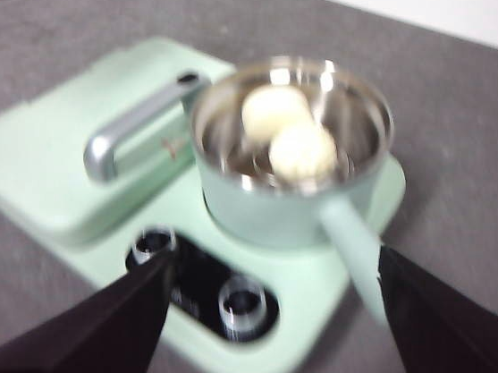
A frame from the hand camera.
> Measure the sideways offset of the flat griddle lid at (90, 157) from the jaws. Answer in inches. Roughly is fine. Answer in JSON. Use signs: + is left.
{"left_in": 6}
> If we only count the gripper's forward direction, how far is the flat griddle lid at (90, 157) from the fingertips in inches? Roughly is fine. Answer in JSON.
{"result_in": 7}
